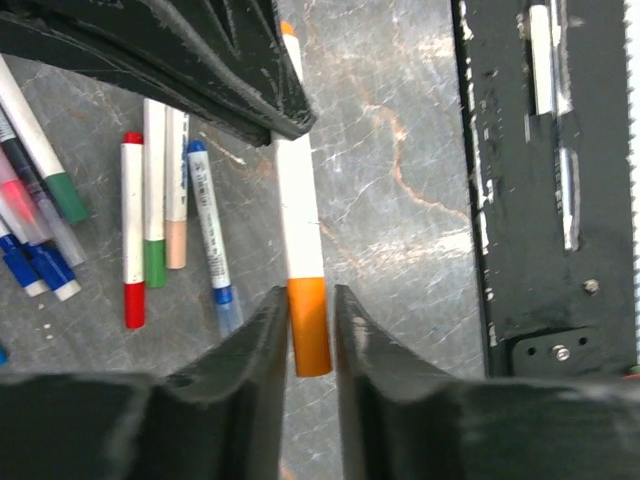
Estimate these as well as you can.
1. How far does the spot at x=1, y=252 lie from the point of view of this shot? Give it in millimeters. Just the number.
266
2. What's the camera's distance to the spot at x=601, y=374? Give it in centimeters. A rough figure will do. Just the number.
32
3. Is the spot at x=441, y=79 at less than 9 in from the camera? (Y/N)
N
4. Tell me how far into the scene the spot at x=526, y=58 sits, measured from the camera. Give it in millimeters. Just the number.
290
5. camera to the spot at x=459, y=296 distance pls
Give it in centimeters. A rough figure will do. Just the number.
31
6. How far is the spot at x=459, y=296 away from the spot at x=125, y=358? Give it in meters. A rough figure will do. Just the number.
0.23
